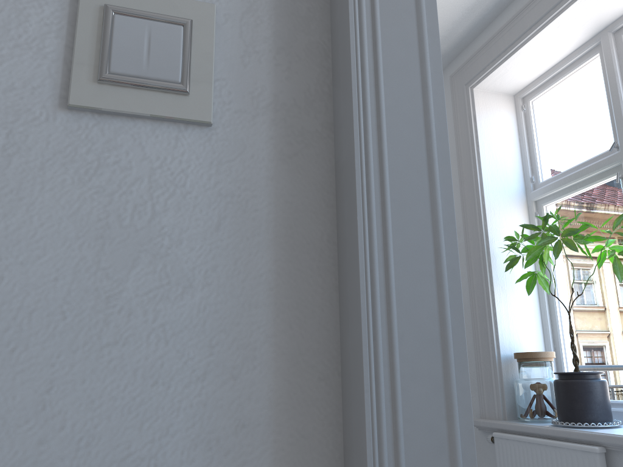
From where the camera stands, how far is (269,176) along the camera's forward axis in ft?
1.67

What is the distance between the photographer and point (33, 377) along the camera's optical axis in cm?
41

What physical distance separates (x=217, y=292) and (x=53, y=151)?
0.18 m

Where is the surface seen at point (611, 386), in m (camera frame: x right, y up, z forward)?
(1.44, -0.72, 2.60)

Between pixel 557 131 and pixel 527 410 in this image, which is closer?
pixel 527 410

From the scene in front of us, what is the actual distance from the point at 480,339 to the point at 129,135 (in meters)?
2.82

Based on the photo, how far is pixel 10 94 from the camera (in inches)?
17.8

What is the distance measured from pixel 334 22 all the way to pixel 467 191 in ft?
9.13

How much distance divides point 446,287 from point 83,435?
12.6 inches

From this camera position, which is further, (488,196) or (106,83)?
(488,196)

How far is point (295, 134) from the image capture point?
1.73 feet

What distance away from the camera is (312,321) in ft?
1.59

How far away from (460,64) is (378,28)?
3.09 metres

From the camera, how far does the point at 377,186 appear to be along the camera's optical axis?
1.60ft

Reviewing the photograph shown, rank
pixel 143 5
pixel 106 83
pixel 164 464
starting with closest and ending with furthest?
pixel 164 464
pixel 106 83
pixel 143 5

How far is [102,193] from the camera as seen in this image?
46cm

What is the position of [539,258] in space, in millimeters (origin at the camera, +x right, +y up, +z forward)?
(1153, -102, 2730)

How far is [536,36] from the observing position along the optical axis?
9.03 ft

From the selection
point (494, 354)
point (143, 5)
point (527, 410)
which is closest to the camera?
point (143, 5)

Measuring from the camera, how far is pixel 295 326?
0.48 metres

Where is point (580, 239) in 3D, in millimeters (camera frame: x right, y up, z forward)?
(1310, -7, 2625)

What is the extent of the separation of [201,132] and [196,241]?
10 cm

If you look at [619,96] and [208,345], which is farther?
[619,96]
